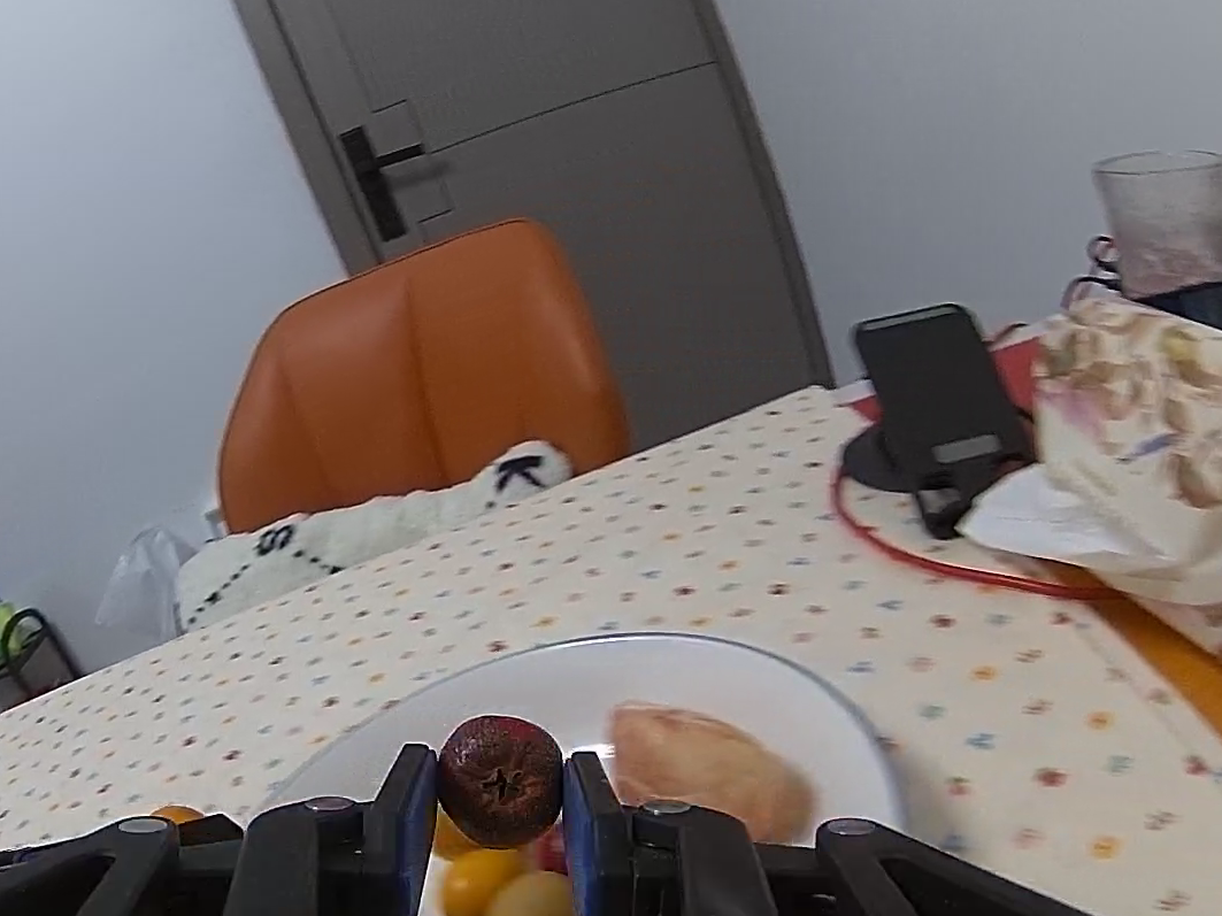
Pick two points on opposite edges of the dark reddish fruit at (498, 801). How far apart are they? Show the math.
Real size ≈ 2.1 cm
Endpoints: (497, 850), (502, 716)
Size in pixels = √((502 − 497)² + (850 − 716)²) = 134 px
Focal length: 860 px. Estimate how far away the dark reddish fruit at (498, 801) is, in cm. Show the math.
Distance from the camera = focal length × real size ÷ size in pixels = 860 × 2.1 ÷ 134 = 13.5 cm
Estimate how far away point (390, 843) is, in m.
0.101
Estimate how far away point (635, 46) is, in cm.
144.4
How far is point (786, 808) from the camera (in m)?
0.207
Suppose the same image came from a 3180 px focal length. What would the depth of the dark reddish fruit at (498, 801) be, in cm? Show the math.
Distance from the camera = focal length × real size ÷ size in pixels = 3180 × 2.1 ÷ 134 = 49.8 cm
